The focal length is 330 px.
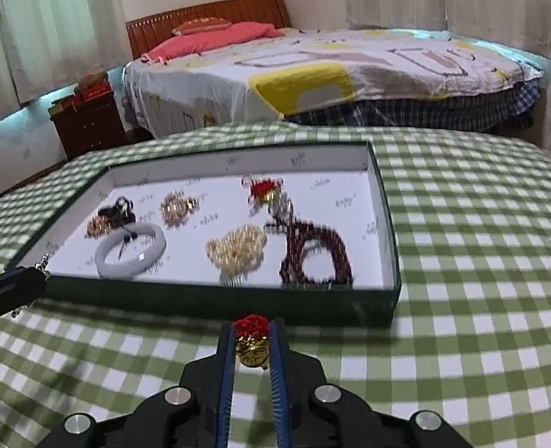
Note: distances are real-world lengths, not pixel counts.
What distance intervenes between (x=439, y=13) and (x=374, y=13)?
1.522 ft

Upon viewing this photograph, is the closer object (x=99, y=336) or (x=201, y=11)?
(x=99, y=336)

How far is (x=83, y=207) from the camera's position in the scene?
34.6cm

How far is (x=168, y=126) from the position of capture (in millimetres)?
1176

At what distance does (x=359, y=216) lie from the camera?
277mm

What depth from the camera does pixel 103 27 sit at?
1813mm

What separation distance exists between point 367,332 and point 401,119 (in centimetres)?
68.0

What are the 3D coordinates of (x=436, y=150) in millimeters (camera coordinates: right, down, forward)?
(202, -94, 368)

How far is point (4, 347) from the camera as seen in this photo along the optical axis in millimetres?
193

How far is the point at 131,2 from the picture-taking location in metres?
1.902

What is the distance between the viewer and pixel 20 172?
6.544 feet

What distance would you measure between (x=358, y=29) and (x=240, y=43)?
0.790m

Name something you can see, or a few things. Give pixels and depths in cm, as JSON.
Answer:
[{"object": "red knot", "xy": [251, 346], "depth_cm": 12.5}, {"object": "tray", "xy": [207, 297], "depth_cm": 18.8}]

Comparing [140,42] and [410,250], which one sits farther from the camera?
[140,42]

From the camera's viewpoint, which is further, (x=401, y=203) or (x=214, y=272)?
(x=401, y=203)

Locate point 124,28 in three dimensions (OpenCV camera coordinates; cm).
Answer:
(-105.0, -146.0, 188.8)

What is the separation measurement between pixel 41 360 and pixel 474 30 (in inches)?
73.94

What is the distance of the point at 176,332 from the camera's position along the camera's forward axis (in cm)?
19.9
